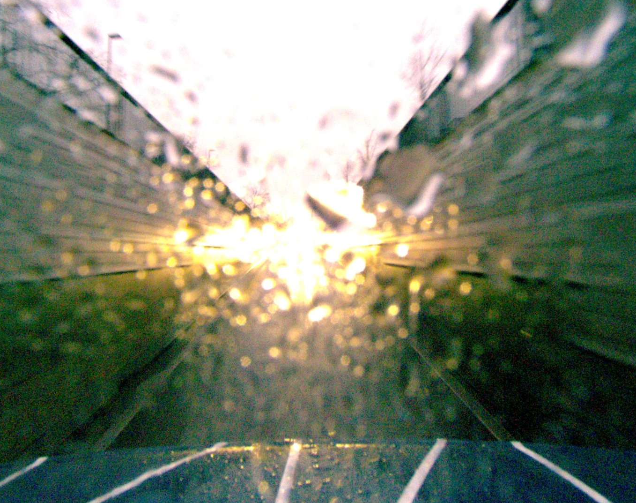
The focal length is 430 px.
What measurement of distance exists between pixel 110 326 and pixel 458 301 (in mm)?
4882

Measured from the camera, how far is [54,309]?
15.4ft

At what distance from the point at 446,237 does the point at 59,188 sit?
505cm

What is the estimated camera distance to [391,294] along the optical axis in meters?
9.56

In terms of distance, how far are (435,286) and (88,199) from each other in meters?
5.16

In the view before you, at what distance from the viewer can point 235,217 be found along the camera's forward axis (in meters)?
18.3

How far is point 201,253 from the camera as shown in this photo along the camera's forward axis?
1170 cm

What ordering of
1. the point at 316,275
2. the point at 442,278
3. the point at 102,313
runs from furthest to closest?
the point at 316,275 > the point at 442,278 > the point at 102,313

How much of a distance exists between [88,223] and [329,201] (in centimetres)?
4768

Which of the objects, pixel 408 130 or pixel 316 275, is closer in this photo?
pixel 408 130

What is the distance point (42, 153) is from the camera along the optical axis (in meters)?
4.40

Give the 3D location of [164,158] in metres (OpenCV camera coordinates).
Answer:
(-3.36, -2.03, 9.07)

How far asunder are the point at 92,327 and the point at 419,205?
5.41m

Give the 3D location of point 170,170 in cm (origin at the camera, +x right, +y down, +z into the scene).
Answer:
(-340, -186, 963)

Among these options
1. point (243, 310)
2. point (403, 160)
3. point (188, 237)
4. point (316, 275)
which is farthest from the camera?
point (316, 275)

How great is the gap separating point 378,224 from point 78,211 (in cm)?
793

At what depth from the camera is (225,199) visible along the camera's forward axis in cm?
1676

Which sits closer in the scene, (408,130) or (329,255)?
(408,130)

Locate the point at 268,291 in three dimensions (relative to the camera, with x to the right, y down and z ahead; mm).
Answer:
(-1229, 985, 10575)

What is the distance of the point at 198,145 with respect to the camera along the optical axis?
57.8 metres

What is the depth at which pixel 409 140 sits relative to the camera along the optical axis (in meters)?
8.95

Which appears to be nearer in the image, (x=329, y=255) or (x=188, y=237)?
(x=188, y=237)

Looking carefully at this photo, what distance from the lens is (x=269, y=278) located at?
13.2m
